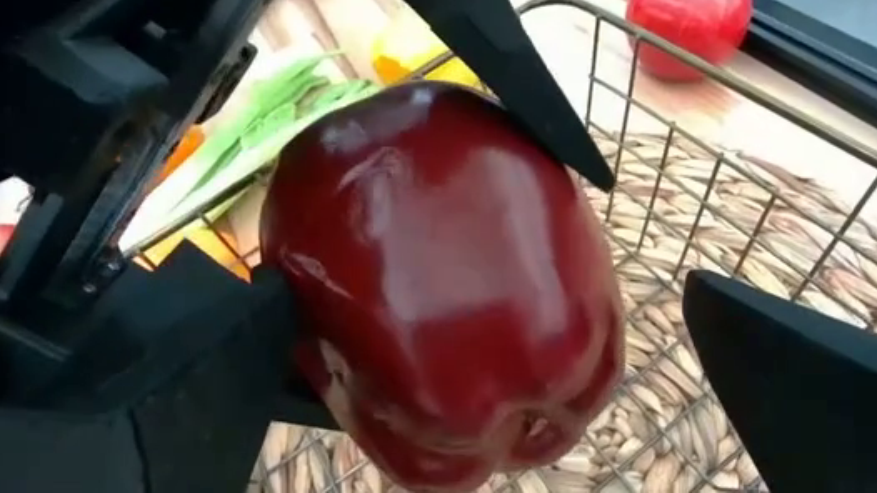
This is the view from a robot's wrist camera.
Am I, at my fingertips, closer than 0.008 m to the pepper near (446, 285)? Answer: Nope
